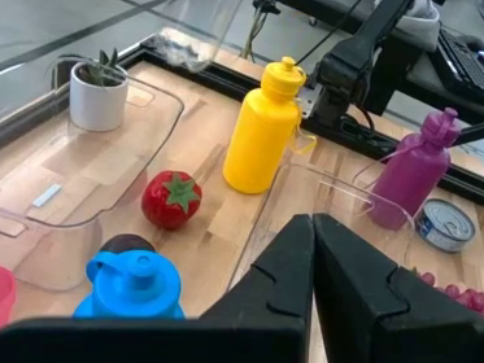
The in-plane displacement between the gripper axis and the blue bottle @ x=134, y=276 amounts to 8.4 centimeters left and 7.9 centimeters down.
The blue bottle @ x=134, y=276 has a depth from the camera of 22.0 centimeters.
For the fingertips to be even with the cap @ x=284, y=75, the arm must advance 40.7 centimeters.
